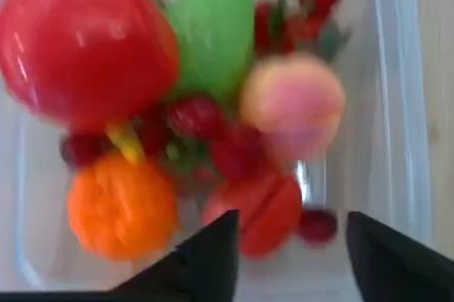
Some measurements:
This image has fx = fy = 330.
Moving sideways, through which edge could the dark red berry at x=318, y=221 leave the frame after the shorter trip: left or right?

right

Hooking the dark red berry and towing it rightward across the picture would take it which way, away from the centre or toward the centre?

away from the centre

